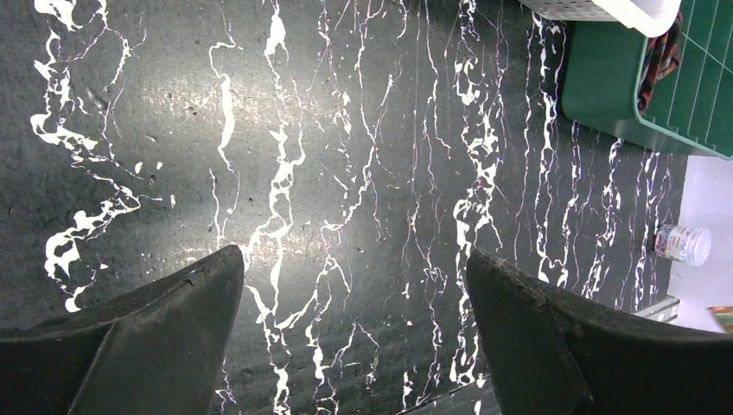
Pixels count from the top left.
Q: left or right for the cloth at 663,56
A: Right
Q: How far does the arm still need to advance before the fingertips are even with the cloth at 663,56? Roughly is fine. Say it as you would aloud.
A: Eleven inches
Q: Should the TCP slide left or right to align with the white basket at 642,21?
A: Right
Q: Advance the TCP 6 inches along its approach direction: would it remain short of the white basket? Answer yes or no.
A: Yes
